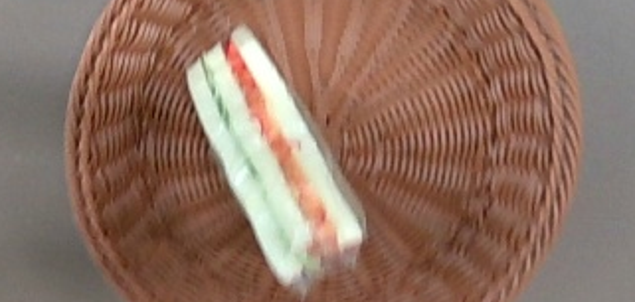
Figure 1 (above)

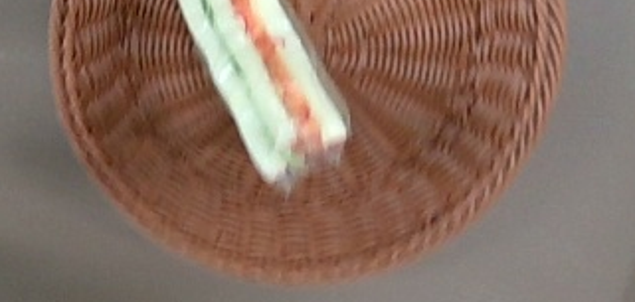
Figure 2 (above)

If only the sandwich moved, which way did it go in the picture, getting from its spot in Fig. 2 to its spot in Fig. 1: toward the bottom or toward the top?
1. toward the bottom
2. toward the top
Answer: 1. toward the bottom
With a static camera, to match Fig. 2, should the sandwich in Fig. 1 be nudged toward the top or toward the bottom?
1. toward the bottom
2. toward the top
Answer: 2. toward the top
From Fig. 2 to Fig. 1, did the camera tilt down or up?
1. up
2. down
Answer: 1. up
